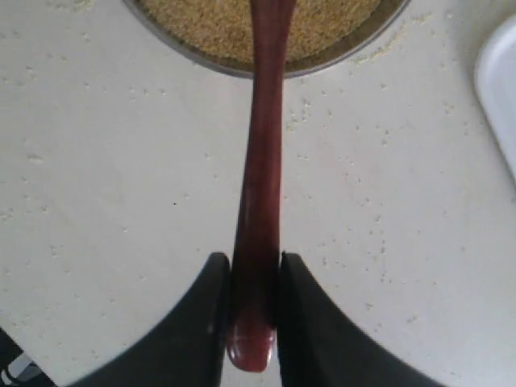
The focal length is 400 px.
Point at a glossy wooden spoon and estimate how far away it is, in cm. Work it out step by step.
Location: (251, 330)
Opposite edges: (243, 184), (280, 186)
Size in pixels = √((280 - 243)² + (186 - 184)²) = 37 px
Real size ≈ 1.0 cm
Distance from the camera = focal length · real size / size in pixels = 400 · 1.0 / 37 = 10.8 cm
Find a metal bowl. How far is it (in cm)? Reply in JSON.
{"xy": [326, 58], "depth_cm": 17.5}
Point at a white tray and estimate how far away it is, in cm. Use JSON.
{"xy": [495, 81], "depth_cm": 23.9}
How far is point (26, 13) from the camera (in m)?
0.208
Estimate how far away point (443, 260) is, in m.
0.280
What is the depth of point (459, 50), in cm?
23.5
